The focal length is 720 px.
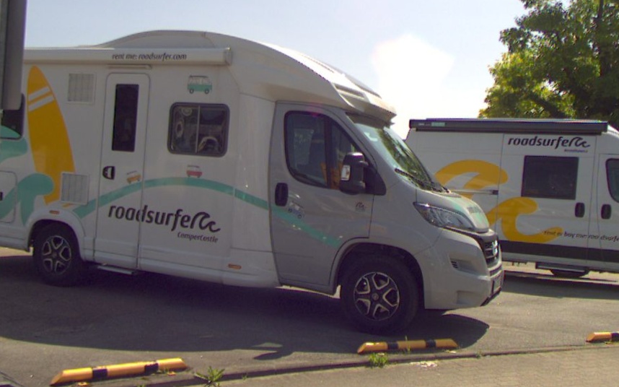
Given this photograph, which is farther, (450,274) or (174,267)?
(174,267)

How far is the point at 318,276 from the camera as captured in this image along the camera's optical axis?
6945 millimetres

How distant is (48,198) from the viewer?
8.05 metres

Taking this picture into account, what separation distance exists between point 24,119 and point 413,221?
15.2ft

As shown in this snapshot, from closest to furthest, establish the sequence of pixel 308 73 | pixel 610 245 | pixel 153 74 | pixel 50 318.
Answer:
pixel 50 318
pixel 308 73
pixel 153 74
pixel 610 245

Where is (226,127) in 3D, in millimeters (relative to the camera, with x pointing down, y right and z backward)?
(-635, -837, -7129)

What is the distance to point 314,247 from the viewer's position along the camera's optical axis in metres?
6.94

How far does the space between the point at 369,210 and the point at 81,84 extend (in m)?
3.59

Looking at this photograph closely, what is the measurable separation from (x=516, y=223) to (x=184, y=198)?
6.56m

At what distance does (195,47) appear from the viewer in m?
7.29

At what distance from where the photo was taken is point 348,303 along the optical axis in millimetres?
6772

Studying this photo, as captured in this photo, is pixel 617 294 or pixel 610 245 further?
pixel 610 245

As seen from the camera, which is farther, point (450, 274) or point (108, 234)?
point (108, 234)

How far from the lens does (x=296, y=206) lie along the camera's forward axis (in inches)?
278

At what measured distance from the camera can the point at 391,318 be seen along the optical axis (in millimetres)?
6630

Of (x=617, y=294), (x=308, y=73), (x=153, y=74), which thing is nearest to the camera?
(x=308, y=73)

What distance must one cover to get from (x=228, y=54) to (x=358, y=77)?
6.69 feet

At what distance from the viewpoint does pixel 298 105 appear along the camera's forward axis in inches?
279

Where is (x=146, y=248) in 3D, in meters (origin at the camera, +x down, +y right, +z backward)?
(0.57, -1.75, -7.55)

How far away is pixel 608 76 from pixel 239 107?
28.3 meters

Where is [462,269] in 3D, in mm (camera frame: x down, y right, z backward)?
(662, 1377, -6585)

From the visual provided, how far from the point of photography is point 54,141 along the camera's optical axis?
26.3 feet

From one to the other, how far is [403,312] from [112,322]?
2.67m
